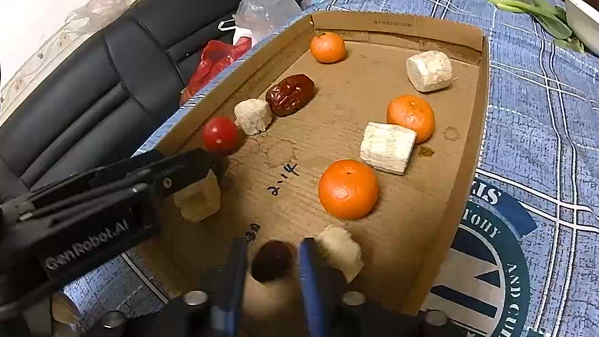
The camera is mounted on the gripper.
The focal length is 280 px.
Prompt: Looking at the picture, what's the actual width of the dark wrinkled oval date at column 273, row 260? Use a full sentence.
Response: The width across the dark wrinkled oval date at column 273, row 260 works out to 2.2 cm.

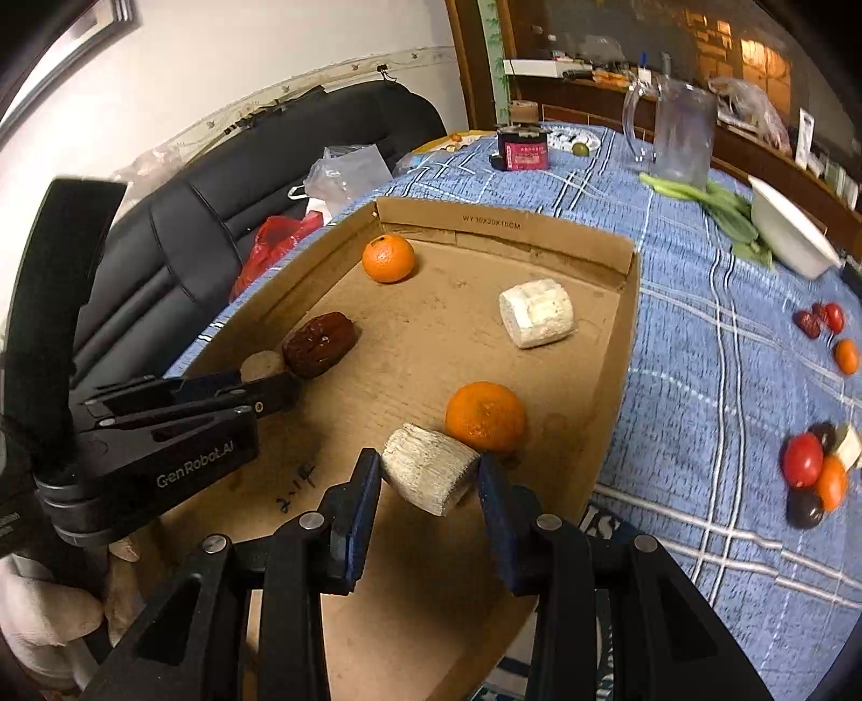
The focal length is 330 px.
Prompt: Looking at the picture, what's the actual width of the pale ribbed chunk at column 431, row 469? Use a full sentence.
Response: The width across the pale ribbed chunk at column 431, row 469 works out to 3.4 cm.

